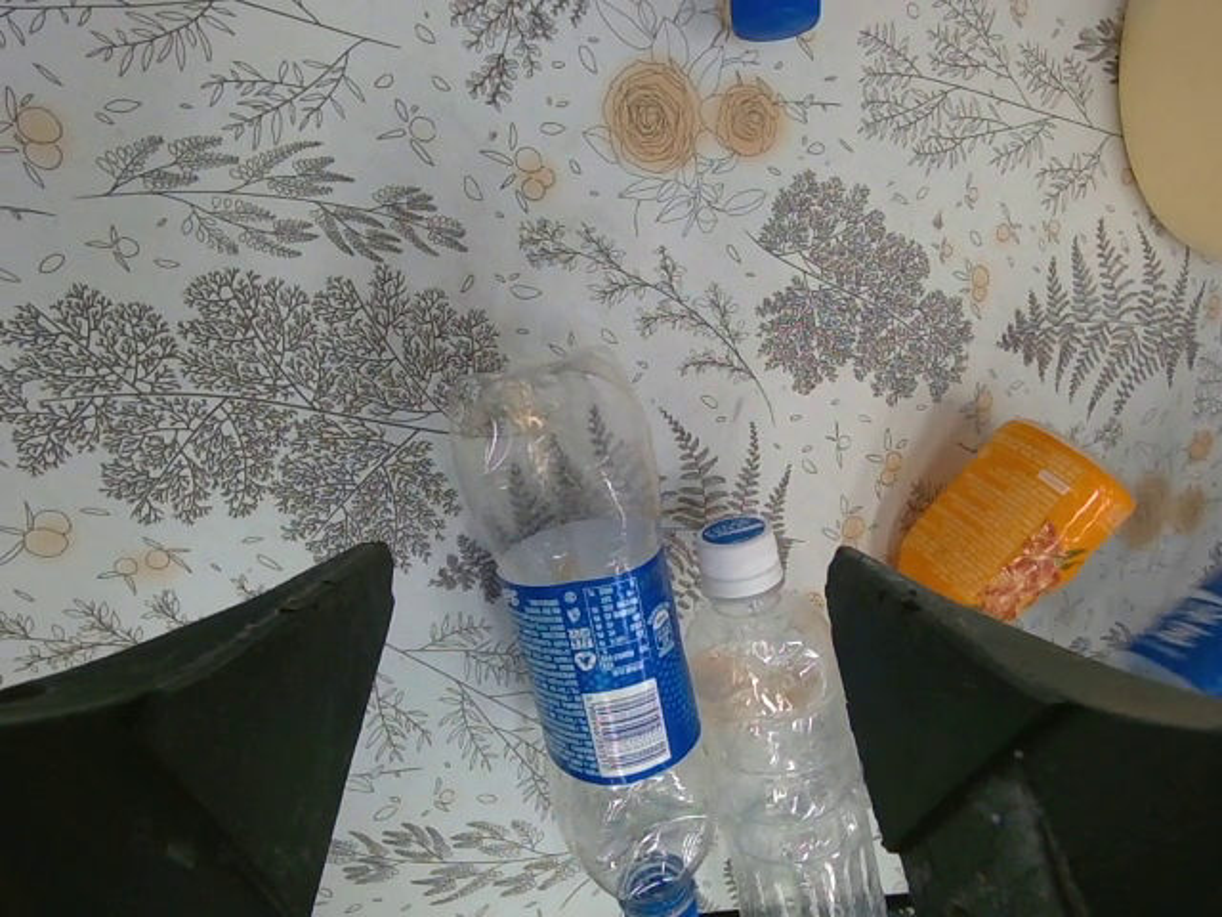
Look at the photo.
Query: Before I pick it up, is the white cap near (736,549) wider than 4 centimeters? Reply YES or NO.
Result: NO
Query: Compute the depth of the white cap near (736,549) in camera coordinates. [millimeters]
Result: About 270 millimeters from the camera.
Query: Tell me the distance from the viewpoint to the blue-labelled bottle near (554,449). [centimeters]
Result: Close to 27.9 centimeters.
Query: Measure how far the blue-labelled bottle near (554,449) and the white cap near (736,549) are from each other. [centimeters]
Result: ~7.6 centimeters
